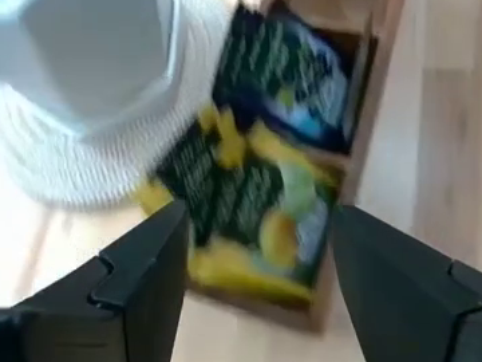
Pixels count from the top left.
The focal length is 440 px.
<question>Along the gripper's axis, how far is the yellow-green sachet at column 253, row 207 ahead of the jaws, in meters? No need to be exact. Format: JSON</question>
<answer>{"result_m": 0.08}</answer>
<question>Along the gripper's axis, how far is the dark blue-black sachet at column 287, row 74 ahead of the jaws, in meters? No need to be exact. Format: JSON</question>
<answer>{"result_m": 0.13}</answer>
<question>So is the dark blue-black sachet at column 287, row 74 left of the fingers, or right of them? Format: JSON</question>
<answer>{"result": "right"}</answer>
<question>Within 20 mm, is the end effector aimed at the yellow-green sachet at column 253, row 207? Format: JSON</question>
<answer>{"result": false}</answer>
